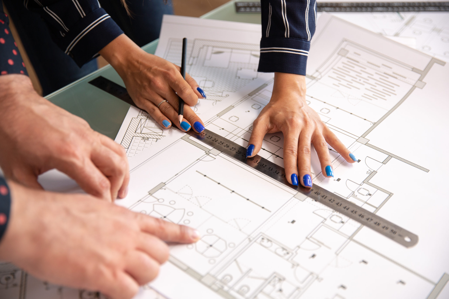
depth to the black pencil at (183, 74) = 27 inches.
more remote of the drafting ruler at table edge at (282, 177) and the surface at (411, 68) = The surface at (411, 68).
spatial distance the drafting ruler at table edge at (282, 177) to the black pencil at (183, 74) = 9 inches.
the surface at (152, 94) camera distance = 26 inches.
the surface at (345, 165) depth from viewpoint = 24 inches.
viewer distance to the surface at (226, 107) = 27 inches.
